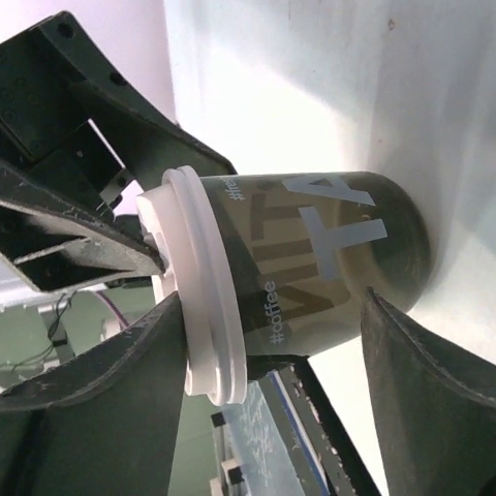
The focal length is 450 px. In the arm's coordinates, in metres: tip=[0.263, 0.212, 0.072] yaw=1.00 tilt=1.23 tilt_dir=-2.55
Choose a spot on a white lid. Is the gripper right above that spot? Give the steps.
White lid: pixel (178, 219)
Where the gripper would land: (331, 286)
Offset right in the picture ≈ -0.019 m
Offset up in the picture ≈ 0.026 m
Picture right, in the arm's axes = (cos(yaw), sin(yaw)) = (cos(1.00), sin(1.00)) = (0.540, 0.841)
Picture up, in the arm's axes = (-sin(yaw), cos(yaw)) = (-0.841, 0.540)
Move = offset right × picture right + offset up × picture up = -0.019 × (0.540, 0.841) + 0.026 × (-0.841, 0.540) = (-0.032, -0.002) m
Goal = tip + move = (0.263, 0.212) + (-0.032, -0.002) = (0.231, 0.210) m
Distance to move = √((-0.032)² + (-0.002)²) = 0.032 m
Lined up (within 0.02 m)? 0.032 ≥ 0.02, so no
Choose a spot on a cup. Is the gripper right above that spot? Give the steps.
Cup: pixel (278, 243)
Where the gripper would land: (331, 286)
Offset right in the picture ≈ -0.006 m
Offset up in the picture ≈ 0.017 m
Picture right, in the arm's axes = (cos(yaw), sin(yaw)) = (cos(1.00), sin(1.00)) = (0.540, 0.841)
Picture up, in the arm's axes = (-sin(yaw), cos(yaw)) = (-0.841, 0.540)
Move = offset right × picture right + offset up × picture up = -0.006 × (0.540, 0.841) + 0.017 × (-0.841, 0.540) = (-0.018, 0.004) m
Goal = tip + move = (0.263, 0.212) + (-0.018, 0.004) = (0.245, 0.216) m
Distance to move = √((-0.018)² + 0.004²) = 0.018 m
Lined up (within 0.02 m)? 0.018 < 0.02, so yes
